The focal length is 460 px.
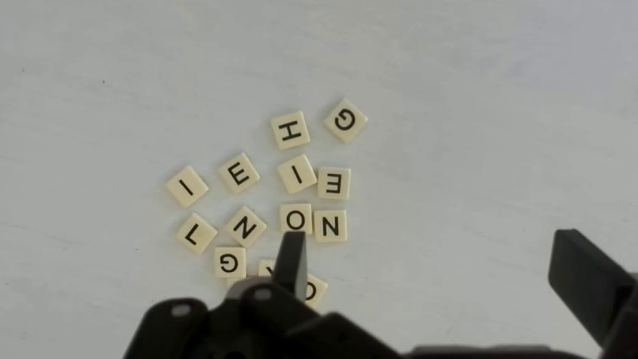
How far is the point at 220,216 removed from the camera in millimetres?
275

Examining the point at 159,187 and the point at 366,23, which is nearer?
the point at 366,23

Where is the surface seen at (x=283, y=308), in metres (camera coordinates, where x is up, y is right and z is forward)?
(-0.031, -0.009, 0.110)

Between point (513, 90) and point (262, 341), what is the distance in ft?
0.69

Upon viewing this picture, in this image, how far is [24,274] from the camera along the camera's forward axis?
289 mm

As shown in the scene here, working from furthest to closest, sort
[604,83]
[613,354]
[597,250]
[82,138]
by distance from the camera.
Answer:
[82,138] → [604,83] → [597,250] → [613,354]

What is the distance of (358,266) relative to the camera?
10.73 inches

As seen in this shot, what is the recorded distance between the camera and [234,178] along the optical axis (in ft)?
0.88

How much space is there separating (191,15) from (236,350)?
20.4 centimetres

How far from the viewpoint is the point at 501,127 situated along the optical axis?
0.839 ft

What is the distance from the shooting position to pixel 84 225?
28.1cm

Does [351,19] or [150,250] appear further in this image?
[150,250]

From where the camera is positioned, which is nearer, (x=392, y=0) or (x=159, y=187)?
(x=392, y=0)

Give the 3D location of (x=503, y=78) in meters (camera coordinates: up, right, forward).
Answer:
(0.056, 0.103, 0.252)

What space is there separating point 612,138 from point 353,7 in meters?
0.16

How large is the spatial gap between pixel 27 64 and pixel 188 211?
0.12 meters

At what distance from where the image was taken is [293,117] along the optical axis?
26.0cm

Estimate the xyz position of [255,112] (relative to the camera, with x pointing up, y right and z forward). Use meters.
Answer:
(0.038, -0.036, 0.265)

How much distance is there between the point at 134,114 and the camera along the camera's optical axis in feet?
0.89

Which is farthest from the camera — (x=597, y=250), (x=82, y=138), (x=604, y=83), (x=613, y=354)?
(x=82, y=138)

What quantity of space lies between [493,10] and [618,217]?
0.459 feet

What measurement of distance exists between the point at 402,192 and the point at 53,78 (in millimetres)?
209

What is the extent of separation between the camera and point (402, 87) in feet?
0.84
